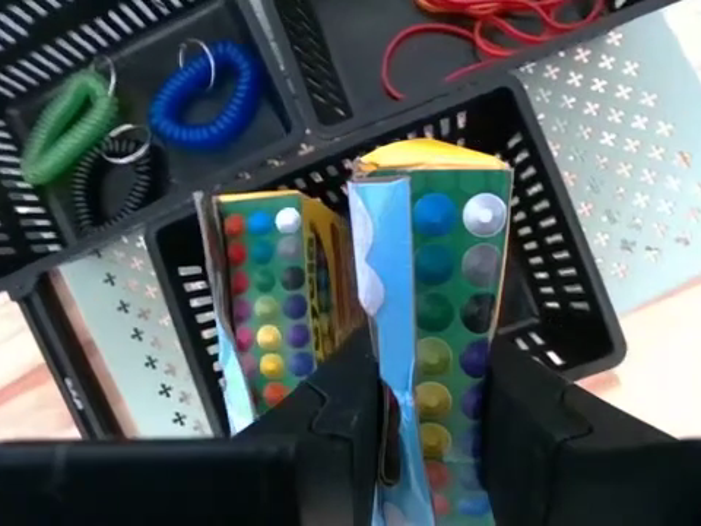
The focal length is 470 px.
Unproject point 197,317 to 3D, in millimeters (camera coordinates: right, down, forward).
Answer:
(-59, 21, 188)

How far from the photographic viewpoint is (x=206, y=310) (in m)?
0.193

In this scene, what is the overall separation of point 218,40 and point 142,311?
0.142 meters

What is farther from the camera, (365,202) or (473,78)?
(473,78)

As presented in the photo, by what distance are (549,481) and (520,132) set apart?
141 mm

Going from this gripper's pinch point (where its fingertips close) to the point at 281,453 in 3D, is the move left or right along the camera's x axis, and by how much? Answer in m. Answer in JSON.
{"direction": "left", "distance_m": 0.022}

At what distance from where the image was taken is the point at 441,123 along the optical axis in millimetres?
179

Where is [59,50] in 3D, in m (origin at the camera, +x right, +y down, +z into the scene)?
(-0.137, -0.100, 0.230)

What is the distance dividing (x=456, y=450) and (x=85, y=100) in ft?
0.807

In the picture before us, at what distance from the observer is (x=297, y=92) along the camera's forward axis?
0.592ft

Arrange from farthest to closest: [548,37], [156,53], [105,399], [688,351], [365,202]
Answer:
[105,399], [688,351], [156,53], [548,37], [365,202]

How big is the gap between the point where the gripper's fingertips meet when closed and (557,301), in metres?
0.103

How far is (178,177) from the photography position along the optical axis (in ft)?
0.796

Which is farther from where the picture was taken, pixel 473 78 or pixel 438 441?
pixel 473 78

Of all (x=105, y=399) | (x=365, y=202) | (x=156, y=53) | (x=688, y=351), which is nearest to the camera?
(x=365, y=202)

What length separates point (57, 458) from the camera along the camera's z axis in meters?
0.036

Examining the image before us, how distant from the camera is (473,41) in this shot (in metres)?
0.217

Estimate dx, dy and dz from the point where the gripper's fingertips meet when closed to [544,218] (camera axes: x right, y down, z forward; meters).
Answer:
(0.056, -0.037, 0.067)

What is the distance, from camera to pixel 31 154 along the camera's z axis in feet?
0.795

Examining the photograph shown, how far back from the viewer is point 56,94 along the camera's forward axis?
24.8 cm

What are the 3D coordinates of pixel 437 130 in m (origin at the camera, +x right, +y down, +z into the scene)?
(0.034, -0.051, 0.182)

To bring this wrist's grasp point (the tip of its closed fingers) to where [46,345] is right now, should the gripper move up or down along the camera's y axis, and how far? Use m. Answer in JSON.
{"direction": "down", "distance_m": 0.050}

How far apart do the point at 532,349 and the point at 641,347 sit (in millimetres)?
220

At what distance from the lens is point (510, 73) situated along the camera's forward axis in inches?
6.53

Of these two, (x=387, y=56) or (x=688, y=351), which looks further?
(x=688, y=351)

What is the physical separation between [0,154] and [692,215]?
330 millimetres

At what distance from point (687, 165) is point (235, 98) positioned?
0.210 metres
